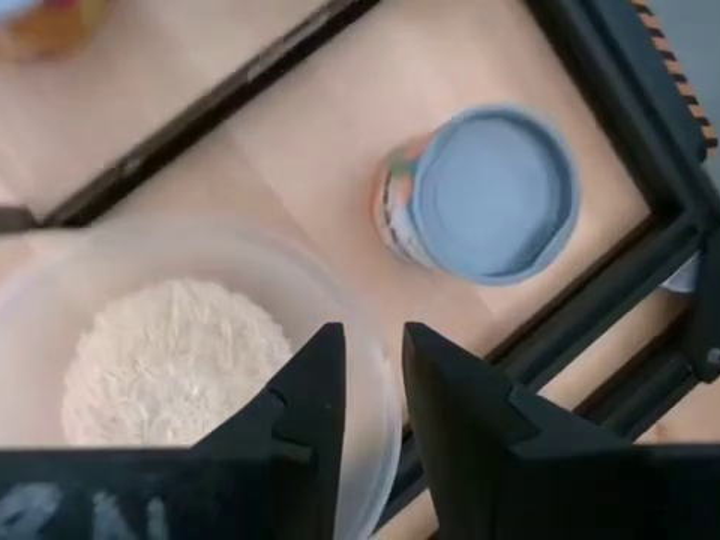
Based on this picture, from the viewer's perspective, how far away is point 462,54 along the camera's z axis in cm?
22.3

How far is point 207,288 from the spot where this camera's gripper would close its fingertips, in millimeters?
107

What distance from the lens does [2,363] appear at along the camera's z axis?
0.597 ft

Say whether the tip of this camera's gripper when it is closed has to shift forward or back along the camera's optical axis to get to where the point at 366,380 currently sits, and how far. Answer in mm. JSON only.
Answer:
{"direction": "forward", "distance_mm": 99}

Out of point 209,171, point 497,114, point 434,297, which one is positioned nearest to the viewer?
point 497,114

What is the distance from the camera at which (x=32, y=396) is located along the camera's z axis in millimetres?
187

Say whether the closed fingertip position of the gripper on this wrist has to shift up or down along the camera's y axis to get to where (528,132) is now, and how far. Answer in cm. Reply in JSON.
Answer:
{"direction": "up", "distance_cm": 6.7}

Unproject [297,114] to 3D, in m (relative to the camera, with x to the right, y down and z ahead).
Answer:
(-0.027, -0.066, 0.207)

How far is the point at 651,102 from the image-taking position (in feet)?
0.73

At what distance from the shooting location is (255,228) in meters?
0.20

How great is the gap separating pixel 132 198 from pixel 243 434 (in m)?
0.16

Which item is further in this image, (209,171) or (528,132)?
(209,171)

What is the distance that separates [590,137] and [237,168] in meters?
0.17

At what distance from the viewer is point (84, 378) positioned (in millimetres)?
182

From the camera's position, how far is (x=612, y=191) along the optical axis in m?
0.24

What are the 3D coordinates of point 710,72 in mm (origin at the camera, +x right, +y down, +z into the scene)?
(812, -459, 1182)

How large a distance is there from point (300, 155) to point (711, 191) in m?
0.19

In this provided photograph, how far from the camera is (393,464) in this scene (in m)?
0.20

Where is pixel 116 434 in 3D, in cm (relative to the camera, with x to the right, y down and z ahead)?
(-9.4, 6.4, 18.3)

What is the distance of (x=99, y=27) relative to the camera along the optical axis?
184mm

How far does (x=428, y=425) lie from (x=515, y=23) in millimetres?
205

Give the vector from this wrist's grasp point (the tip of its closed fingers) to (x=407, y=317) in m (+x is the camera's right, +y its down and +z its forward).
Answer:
(0.018, 0.003, 0.116)

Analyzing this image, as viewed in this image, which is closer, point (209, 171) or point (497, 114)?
point (497, 114)

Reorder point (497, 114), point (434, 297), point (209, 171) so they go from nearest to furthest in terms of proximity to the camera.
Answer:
point (497, 114) < point (209, 171) < point (434, 297)

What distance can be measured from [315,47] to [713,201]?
0.19 meters

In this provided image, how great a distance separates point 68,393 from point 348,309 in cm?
11.9

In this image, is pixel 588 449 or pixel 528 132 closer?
pixel 588 449
